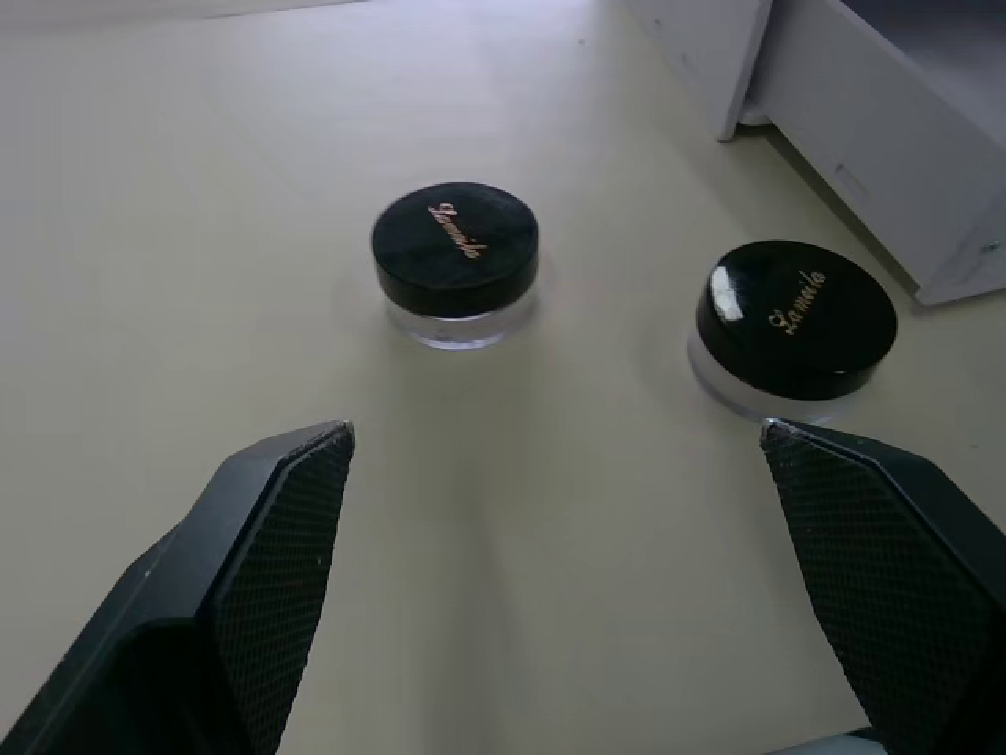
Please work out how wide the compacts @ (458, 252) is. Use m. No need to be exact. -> 0.05m
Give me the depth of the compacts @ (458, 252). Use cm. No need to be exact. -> 19cm
